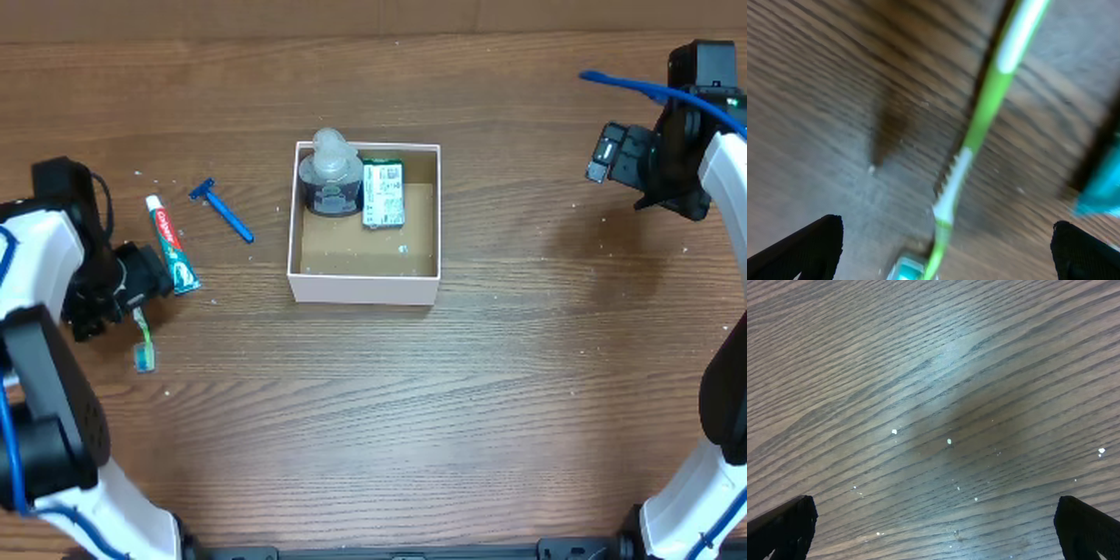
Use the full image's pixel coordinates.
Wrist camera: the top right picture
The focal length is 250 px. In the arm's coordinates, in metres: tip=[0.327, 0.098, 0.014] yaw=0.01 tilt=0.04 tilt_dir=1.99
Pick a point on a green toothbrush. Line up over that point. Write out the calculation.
Green toothbrush: pixel (988, 109)
Going straight down, the gripper lands at: (944, 204)
Gap right in the picture ≈ 0.015 m
Gap up in the picture ≈ 0.043 m
Picture right, in the arm's axes = (cos(yaw), sin(yaw)) = (cos(0.01), sin(0.01)) = (1.000, 0.010)
Picture up, in the arm's axes = (-sin(yaw), cos(yaw)) = (-0.010, 1.000)
Move = gap right × picture right + gap up × picture up = 0.015 × (1.000, 0.010) + 0.043 × (-0.010, 1.000) = (0.015, 0.043) m
Goal = tip + move = (0.327, 0.098) + (0.015, 0.043) = (0.342, 0.141) m
Distance to move = √(0.015² + 0.043²) = 0.046 m
Lined up already (within 0.02 m)? 0.046 ≥ 0.02, so no
